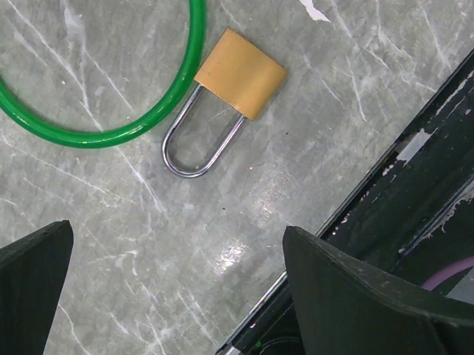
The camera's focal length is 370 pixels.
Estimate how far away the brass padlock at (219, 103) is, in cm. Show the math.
True size ≈ 11.3 cm
Edges: (172, 172), (258, 49)
Apparent size = sqrt((258 - 172)^2 + (172 - 49)^2) = 150 px
Depth = focal length * true size / apparent size = 370 * 11.3 / 150 = 27.9 cm
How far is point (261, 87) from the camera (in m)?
0.273
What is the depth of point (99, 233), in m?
0.320
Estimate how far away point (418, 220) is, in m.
0.309
